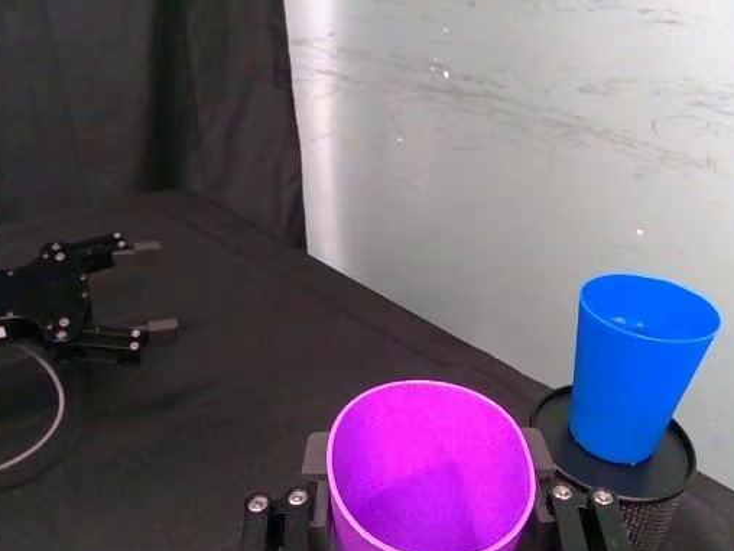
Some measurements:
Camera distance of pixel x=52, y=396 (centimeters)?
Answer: ~45.8 cm
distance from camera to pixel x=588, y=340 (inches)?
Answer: ~10.5 in
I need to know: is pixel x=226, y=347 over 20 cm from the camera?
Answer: yes
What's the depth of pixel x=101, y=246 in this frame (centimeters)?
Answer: ~41.5 cm
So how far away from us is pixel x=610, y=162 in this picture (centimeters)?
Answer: ~67.9 cm
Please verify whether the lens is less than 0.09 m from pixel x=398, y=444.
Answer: no
